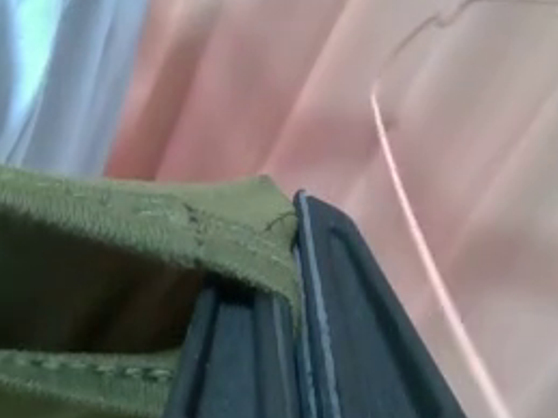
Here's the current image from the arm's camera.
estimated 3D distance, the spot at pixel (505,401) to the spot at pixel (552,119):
292mm.
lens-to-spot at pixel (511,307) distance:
695mm.
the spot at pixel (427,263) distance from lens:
691mm.
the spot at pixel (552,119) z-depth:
644mm.
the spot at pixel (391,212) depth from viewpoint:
696mm.
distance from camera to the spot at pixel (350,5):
657mm.
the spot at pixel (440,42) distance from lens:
649mm.
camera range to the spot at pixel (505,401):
730mm.
